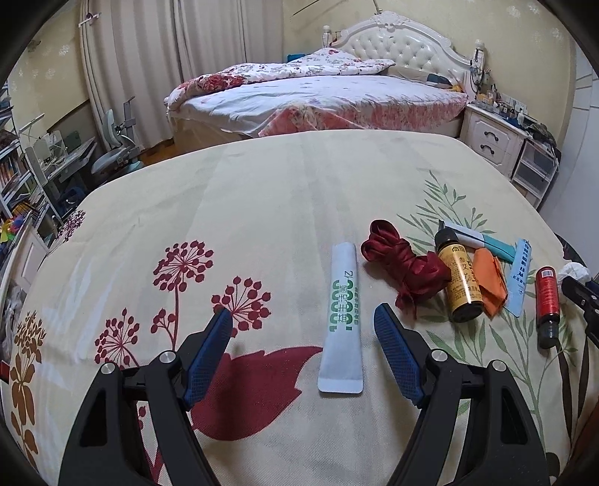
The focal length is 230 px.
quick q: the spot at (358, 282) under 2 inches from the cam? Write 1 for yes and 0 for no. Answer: 0
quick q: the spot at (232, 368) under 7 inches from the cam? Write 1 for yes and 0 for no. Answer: 1
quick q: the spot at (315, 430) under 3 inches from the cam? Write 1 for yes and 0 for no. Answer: 0
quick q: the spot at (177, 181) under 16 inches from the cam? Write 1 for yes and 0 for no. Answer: 1
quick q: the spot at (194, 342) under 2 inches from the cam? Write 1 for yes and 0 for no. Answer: 0
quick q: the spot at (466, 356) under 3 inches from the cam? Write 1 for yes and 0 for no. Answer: 0
